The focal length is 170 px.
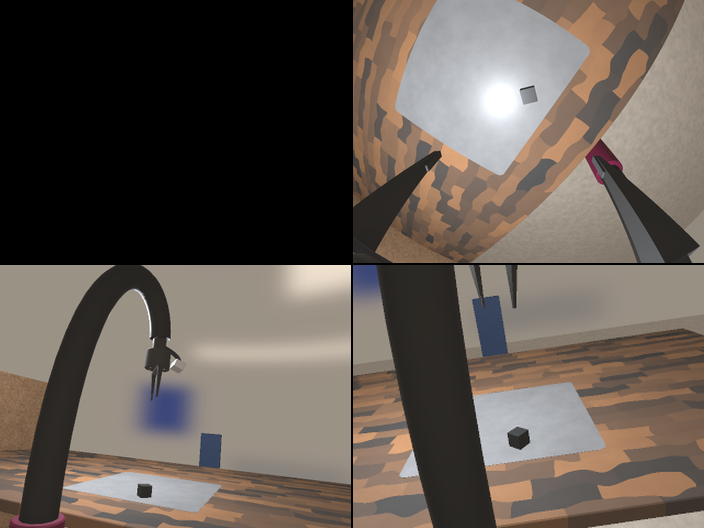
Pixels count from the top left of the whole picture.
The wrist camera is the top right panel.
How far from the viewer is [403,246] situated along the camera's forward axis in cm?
63.7

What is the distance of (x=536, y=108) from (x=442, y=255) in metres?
1.10

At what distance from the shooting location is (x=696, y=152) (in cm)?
126.4

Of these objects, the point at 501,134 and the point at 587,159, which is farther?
the point at 587,159

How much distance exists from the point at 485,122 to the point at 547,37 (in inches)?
9.85

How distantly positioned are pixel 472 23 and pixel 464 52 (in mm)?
73

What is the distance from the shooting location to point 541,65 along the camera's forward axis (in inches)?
13.77

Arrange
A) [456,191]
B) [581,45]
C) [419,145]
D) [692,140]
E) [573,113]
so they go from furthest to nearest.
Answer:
[692,140] > [456,191] > [419,145] > [573,113] > [581,45]

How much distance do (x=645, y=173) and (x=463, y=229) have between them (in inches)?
65.76

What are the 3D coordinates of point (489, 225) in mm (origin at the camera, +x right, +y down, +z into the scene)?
(-155, 370, 568)

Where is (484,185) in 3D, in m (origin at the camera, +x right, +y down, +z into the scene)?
(-0.138, 0.169, 0.485)

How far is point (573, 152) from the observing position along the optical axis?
43.5 cm

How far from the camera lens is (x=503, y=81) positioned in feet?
1.20

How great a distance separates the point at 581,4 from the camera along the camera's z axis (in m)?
0.29

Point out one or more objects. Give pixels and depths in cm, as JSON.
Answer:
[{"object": "block", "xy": [528, 95], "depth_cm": 34.5}]

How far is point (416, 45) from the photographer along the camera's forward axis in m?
0.32

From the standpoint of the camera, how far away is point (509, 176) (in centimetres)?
46.8

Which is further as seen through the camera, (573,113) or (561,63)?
(573,113)
